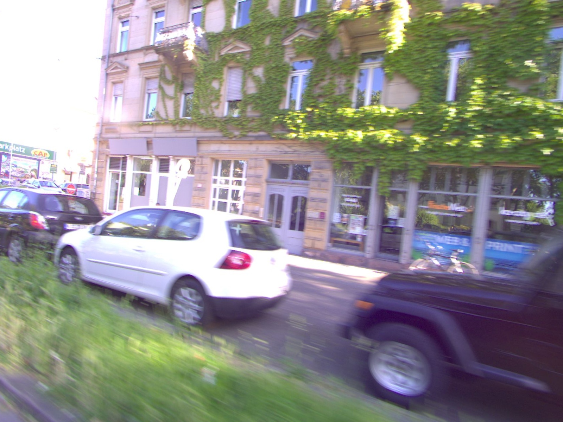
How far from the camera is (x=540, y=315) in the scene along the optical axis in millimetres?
2716

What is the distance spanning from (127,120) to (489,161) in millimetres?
16114

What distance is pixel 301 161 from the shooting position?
1309 cm

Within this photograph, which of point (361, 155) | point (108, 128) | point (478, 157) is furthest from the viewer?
point (108, 128)

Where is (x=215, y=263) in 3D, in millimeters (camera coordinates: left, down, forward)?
(787, 610, 4120)

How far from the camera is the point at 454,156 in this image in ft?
33.4

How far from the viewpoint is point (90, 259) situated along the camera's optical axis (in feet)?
16.9

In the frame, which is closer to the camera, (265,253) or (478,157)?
(265,253)

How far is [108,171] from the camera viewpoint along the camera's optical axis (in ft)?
61.4

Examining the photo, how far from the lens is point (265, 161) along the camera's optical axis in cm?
1365

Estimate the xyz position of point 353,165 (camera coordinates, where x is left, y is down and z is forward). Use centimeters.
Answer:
(-240, -145, 1166)

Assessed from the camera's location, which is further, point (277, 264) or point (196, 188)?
point (196, 188)

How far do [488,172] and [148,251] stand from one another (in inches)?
373

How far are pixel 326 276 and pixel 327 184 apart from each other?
3.91 metres

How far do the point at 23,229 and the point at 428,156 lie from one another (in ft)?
33.6

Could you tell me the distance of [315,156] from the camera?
493 inches

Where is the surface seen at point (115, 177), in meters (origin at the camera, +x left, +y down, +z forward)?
(9.22, -1.82, 19.12)

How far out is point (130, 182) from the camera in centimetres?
1774

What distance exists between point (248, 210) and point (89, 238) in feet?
28.8

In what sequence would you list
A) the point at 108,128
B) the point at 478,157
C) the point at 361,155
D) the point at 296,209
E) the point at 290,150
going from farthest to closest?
1. the point at 108,128
2. the point at 296,209
3. the point at 290,150
4. the point at 361,155
5. the point at 478,157

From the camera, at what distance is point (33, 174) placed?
3959 centimetres

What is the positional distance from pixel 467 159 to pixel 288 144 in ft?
19.6

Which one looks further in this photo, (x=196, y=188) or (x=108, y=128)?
(x=108, y=128)
